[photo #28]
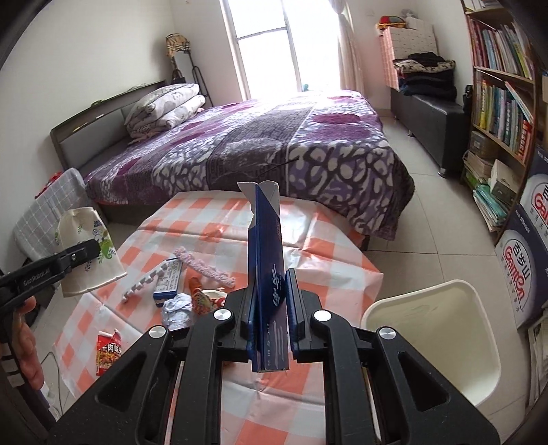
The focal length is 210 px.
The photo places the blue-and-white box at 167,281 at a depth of 35.2 cm.
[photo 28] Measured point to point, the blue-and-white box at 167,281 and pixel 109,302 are 18.4 cm apart.
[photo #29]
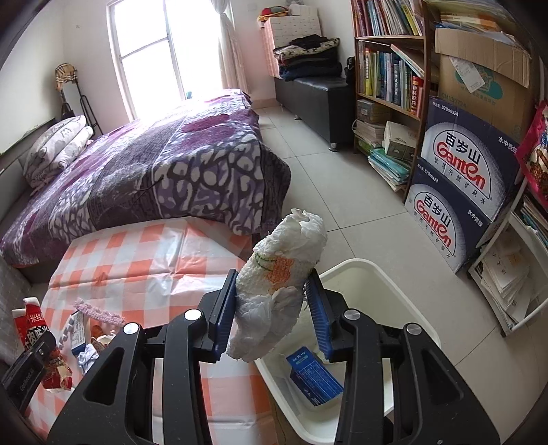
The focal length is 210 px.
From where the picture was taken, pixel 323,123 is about 108.4 cm away.
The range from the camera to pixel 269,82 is 200.6 cm.
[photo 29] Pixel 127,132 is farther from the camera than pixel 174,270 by 68.2 cm.
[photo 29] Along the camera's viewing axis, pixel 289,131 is 147.7 cm out.
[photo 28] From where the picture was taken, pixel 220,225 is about 46.2 cm away.
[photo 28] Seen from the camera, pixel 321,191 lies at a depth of 51.8 cm.
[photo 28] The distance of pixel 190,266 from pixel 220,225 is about 12.7 cm.
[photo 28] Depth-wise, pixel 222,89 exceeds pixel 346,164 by 183.6 cm.
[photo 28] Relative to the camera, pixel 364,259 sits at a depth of 36.8 cm.
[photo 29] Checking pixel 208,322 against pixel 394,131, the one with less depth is pixel 208,322.
